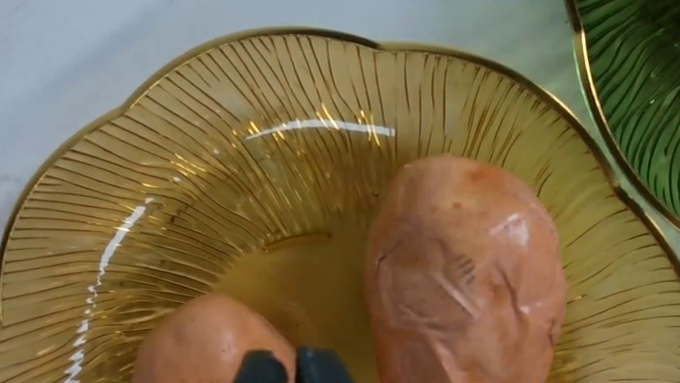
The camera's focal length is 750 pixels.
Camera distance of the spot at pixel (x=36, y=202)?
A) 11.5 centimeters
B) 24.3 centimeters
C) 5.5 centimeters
B
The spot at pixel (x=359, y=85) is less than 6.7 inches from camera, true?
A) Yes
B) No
B
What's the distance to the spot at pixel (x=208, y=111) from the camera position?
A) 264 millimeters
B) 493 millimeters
A
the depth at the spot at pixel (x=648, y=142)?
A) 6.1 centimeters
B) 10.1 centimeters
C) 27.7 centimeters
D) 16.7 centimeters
C
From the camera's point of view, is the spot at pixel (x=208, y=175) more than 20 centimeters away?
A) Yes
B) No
A
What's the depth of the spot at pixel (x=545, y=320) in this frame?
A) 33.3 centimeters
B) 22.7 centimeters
B
